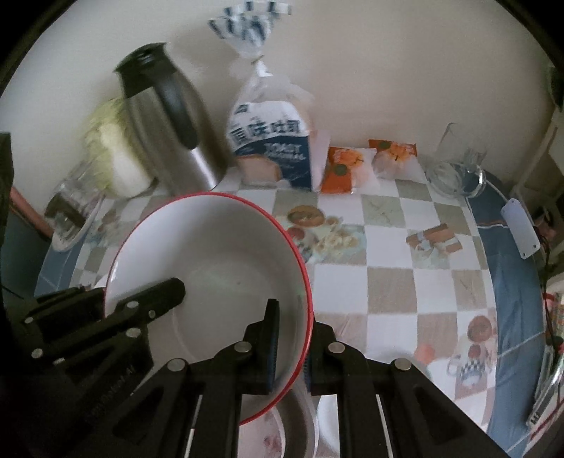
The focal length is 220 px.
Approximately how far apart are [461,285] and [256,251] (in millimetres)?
288

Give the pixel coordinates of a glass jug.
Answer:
(455, 169)

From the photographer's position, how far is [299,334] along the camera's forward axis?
80 mm

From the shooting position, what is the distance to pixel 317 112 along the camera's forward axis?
31.7 cm

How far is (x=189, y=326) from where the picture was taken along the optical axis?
13.3 cm

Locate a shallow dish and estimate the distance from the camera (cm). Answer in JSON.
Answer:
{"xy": [300, 416], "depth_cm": 14.6}

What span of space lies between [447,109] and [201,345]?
47.8 centimetres

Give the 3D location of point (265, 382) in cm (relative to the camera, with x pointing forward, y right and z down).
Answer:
(6.4, -0.7, 4.6)

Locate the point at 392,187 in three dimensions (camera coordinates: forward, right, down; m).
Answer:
(0.318, 0.176, -0.101)

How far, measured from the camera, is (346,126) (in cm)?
33.1

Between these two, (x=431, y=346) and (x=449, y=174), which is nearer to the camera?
(x=431, y=346)

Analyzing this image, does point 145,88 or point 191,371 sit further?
point 145,88

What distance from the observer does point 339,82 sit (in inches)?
10.23

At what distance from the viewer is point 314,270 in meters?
0.267

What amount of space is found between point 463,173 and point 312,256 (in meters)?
0.305

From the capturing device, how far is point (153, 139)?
9.77 inches

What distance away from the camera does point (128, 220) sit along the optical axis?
34.9 cm

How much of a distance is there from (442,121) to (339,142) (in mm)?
212
